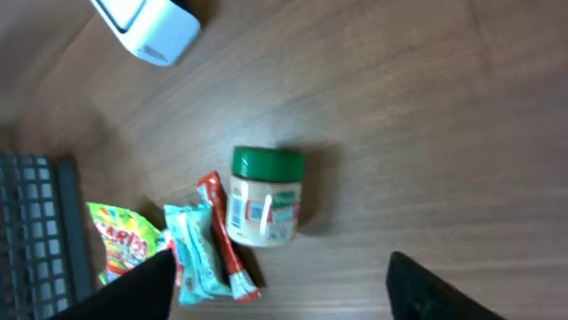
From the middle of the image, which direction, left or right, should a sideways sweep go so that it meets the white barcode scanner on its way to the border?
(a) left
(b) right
a
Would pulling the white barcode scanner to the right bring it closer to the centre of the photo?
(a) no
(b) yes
b
